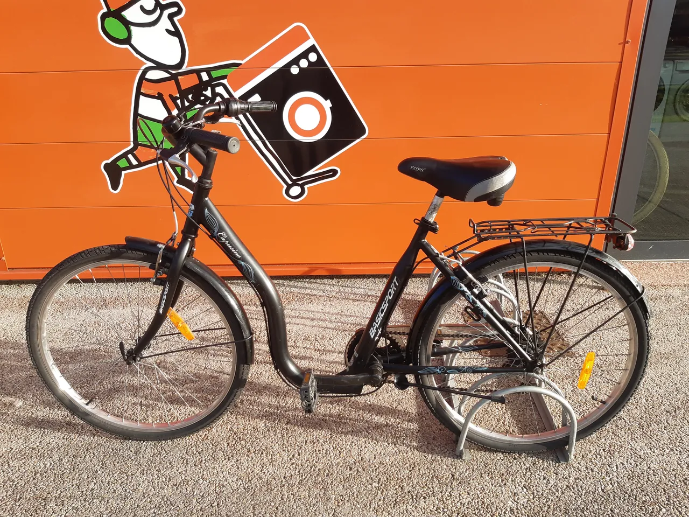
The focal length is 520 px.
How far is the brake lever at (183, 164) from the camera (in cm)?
102.7
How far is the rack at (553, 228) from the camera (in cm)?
130.4
